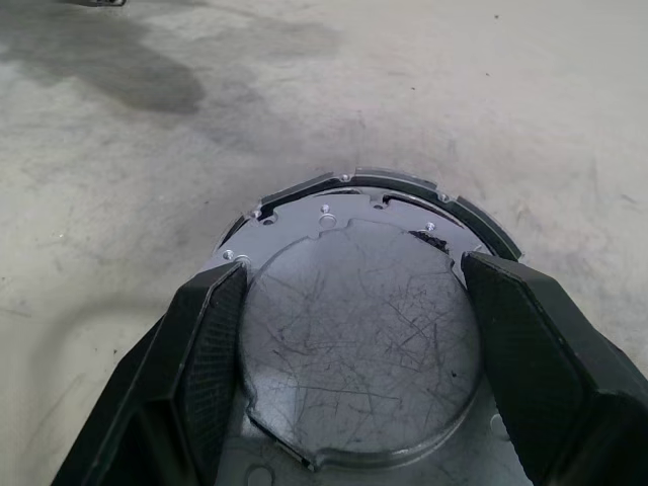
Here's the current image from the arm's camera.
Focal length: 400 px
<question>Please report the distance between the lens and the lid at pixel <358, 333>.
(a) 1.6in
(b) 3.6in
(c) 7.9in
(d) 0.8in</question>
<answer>b</answer>
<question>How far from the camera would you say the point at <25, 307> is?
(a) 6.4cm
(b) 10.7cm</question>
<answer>b</answer>
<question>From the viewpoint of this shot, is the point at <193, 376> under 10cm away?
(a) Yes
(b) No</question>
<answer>a</answer>
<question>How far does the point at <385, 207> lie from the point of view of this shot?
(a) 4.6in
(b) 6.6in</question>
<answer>a</answer>
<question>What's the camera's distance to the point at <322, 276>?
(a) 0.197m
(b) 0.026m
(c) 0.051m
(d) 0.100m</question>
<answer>d</answer>
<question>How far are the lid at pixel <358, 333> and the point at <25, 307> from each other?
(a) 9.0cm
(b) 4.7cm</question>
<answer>a</answer>
